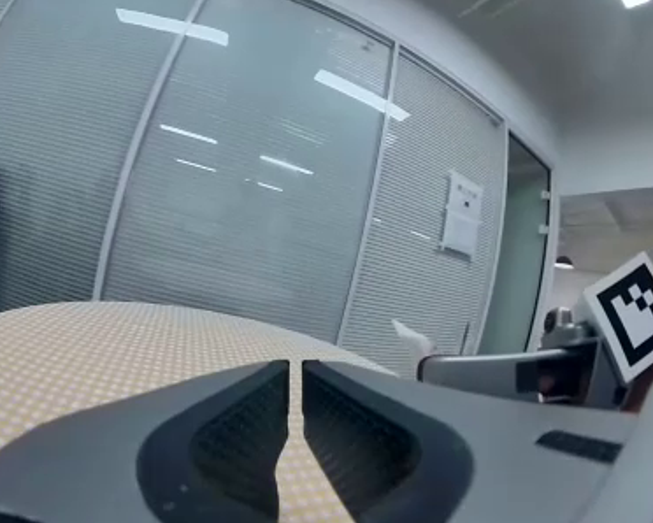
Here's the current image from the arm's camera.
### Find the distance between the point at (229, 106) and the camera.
95.3cm

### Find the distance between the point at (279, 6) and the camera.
98.1cm

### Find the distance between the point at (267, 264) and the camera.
109.4cm

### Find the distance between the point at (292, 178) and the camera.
110.1cm

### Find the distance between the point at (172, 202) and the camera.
91.1cm

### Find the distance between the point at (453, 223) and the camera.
150.7cm

